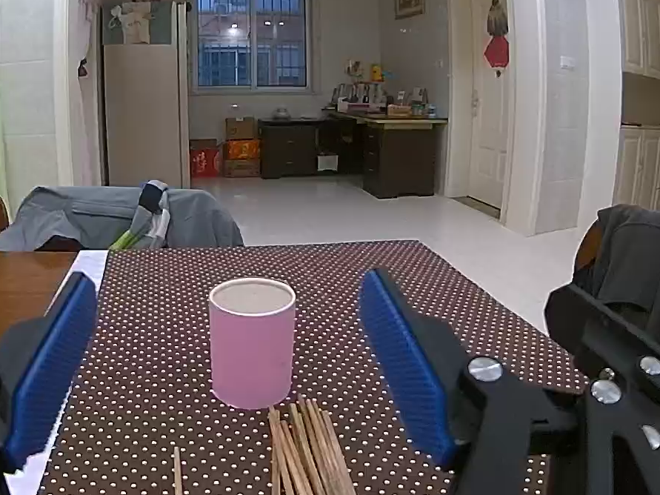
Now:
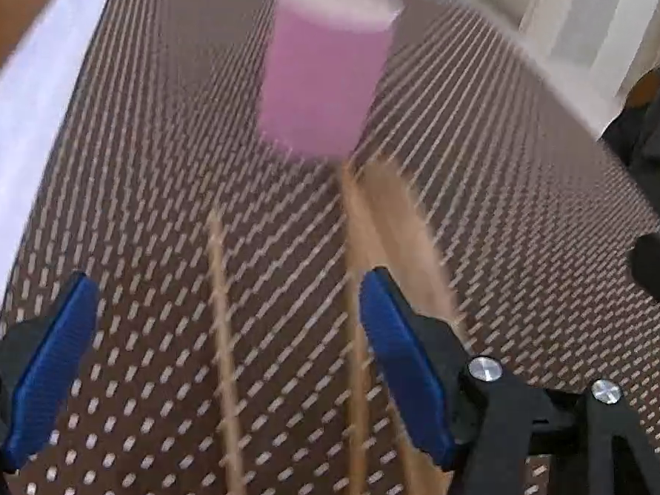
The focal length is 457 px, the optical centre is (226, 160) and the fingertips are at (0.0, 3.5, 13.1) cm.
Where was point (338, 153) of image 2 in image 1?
[268, 405]
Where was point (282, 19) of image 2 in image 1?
[216, 316]
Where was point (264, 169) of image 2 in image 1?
[214, 419]
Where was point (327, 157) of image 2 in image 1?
[260, 408]
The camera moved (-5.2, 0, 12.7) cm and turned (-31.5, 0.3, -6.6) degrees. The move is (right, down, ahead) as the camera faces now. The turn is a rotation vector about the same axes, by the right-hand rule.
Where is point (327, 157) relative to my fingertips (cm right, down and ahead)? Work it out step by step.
Same point in image 1: (260, 408)
Lens distortion: significant, but it mostly cancels in the depth
Without the rotation = (260, 408) rotated by (31.5, -0.3, 6.6) degrees = (242, 138)
Shift in x = 242 − 327 = -85 px
Pixels from centre = 242 − 226 = 16 px
Depth = (focal length × move right − pixels from centre × move ahead) / shift = (457 × (-5.2) − 16 × 12.7) / (-85) = (-2376.4 − 203.2) / (-85) = -2579.6 / (-85) = 30.3 cm
Right of the camera = (x − centre x) × depth / focal length = (327 − 226) × 30.3 / 457 = 6.7 cm
Down from the camera = (y − centre y) × depth / focal length = (157 − 160) × 30.3 / 457 = -0.2 cm
From the fingertips = (right, down, depth) − fingertips = (6.7, -0.2, 30.3) − (0.0, 3.5, 13.1) = (6.7, -3.7, 17.2) cm
Between the fingers? no
